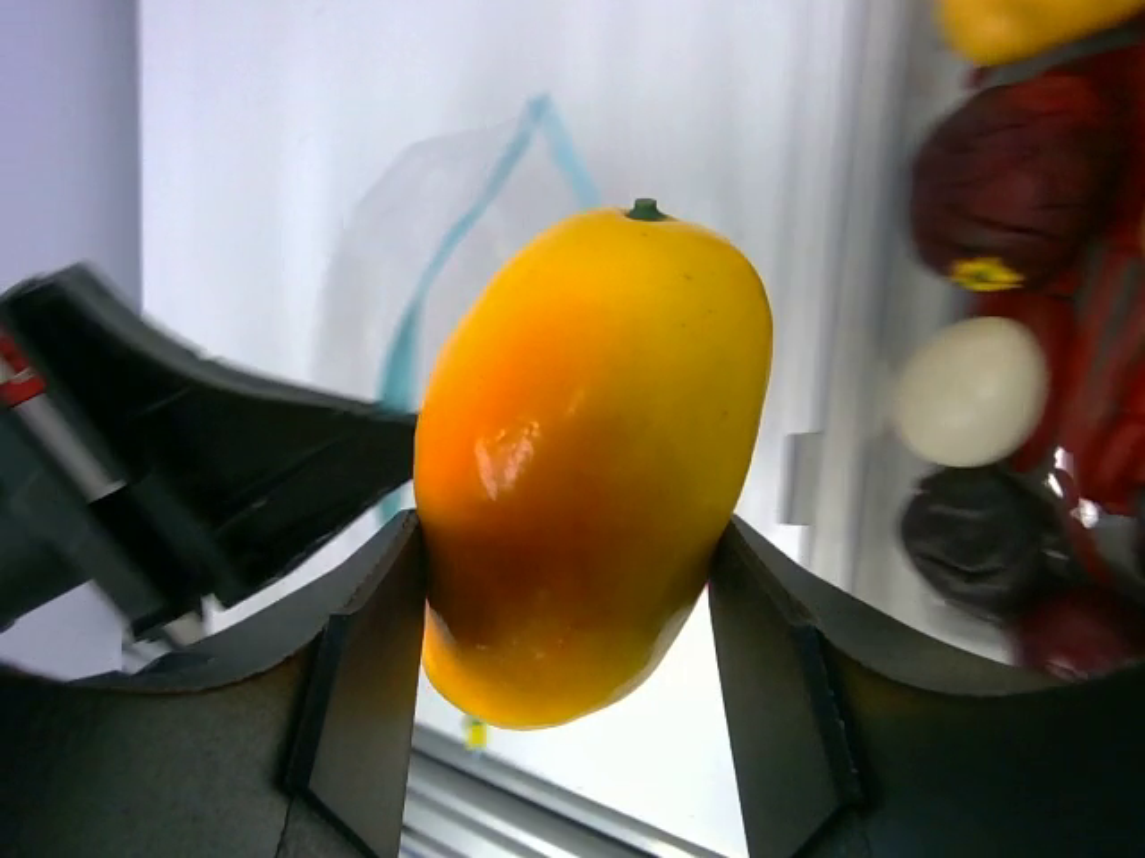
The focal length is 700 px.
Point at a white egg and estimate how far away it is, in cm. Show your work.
Location: (972, 392)
Endpoints: (970, 319), (970, 465)
Size in pixels = 465 - 319 = 146 px
Actual size ≈ 5.3 cm
Distance = focal length × actual size / size in pixels = 700 × 5.3 / 146 = 25.4 cm
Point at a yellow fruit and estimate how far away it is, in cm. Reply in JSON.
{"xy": [594, 403], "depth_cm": 10.6}
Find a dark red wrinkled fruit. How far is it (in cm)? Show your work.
Location: (1011, 177)
Endpoints: (1003, 262), (1026, 81)
Size in pixels = √((1026 - 1003)² + (262 - 81)²) = 182 px
Actual size ≈ 5.7 cm
Distance = focal length × actual size / size in pixels = 700 × 5.7 / 182 = 21.9 cm
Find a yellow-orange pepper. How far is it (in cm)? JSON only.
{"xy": [988, 31], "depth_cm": 22.7}
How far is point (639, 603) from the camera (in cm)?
12.0
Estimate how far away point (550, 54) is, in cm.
40.9
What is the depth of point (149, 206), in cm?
66.0
